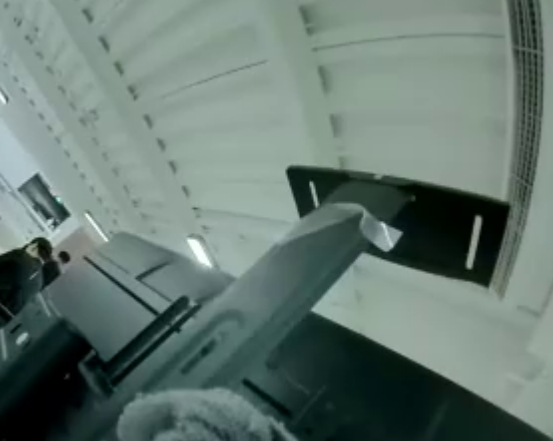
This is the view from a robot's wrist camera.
Q1. What's the distance to pixel [92, 404] from the camera position?
A1. About 171mm.

Q2. What's the distance to pixel [48, 148] from the camera position?
A2. About 4306mm.

Q3. What's the distance to pixel [118, 194] from the camera position?
A3. About 3924mm.

Q4. What's the distance to pixel [86, 342] from the camera position?
A4. About 205mm.

Q5. What's the distance to pixel [244, 186] from the camera position?
A5. About 2376mm.

Q6. What's the distance to pixel [152, 340] from the camera position?
A6. About 289mm.

Q7. Let me know the depth of pixel [288, 254].
A7. About 257mm.

